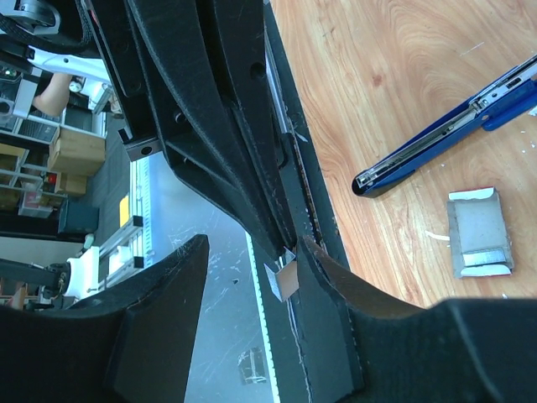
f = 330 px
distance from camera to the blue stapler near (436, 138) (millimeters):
321
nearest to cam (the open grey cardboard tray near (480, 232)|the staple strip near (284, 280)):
staple strip
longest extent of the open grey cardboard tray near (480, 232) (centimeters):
7.7
